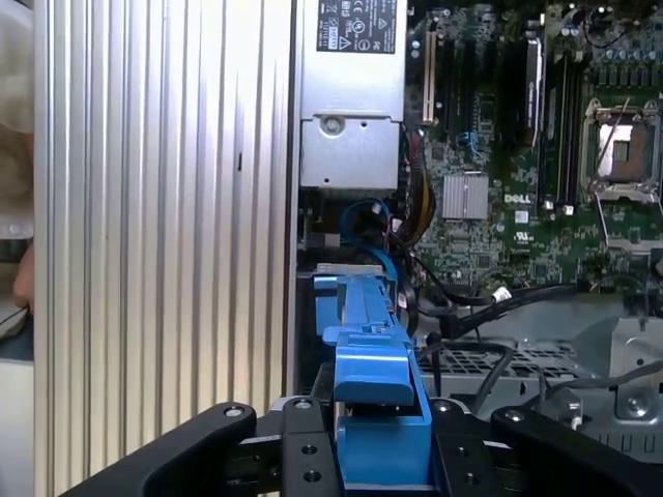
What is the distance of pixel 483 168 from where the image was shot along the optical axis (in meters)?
0.402

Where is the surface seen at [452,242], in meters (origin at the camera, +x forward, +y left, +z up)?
(0.407, -0.119, 0.010)

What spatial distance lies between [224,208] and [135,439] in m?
0.270

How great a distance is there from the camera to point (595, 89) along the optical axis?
0.394 m

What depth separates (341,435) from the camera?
10.3cm

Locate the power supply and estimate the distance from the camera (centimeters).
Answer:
(348,93), 25.9 centimeters

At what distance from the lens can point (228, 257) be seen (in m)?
0.433

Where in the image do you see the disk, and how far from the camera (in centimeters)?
(367, 341), 12.6 centimeters

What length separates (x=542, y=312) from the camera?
0.423 meters

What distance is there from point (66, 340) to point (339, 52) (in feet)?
1.342

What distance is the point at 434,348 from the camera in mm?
348

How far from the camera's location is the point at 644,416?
0.334 metres

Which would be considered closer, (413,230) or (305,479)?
(305,479)

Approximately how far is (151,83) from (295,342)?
32.6 centimetres

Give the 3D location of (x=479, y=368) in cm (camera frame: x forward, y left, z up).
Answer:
(35.8, -12.9, -10.1)

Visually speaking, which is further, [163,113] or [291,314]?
[163,113]

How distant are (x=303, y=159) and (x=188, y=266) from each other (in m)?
0.230

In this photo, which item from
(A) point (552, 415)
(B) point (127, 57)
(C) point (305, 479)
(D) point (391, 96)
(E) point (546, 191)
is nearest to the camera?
(C) point (305, 479)

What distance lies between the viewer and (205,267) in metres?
0.434
